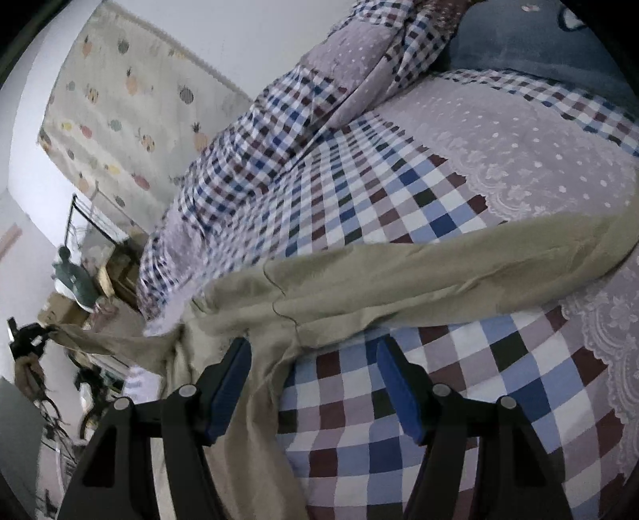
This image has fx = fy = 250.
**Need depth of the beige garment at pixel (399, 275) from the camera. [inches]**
8 in

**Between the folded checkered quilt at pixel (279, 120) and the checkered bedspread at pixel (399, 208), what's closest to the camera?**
the checkered bedspread

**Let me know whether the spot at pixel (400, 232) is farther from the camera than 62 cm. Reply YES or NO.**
NO

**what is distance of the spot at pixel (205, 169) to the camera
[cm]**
70 cm

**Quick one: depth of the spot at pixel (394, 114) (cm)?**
46 cm

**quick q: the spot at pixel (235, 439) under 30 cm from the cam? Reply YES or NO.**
YES

